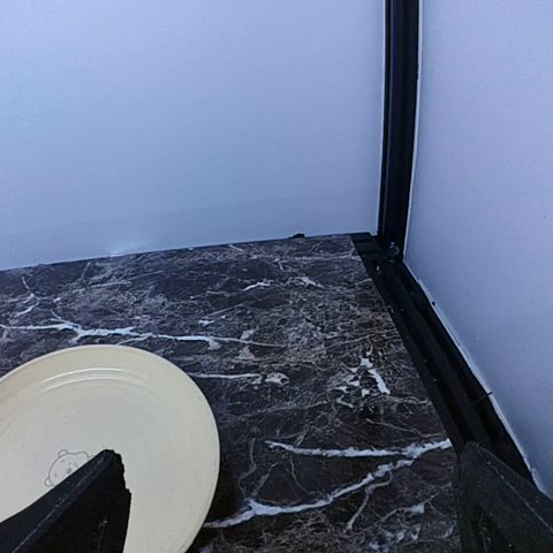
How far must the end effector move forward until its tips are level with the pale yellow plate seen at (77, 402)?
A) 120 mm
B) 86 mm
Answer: A
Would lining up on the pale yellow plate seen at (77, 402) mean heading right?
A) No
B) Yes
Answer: A
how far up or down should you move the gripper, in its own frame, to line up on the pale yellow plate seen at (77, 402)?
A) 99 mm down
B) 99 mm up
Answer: A
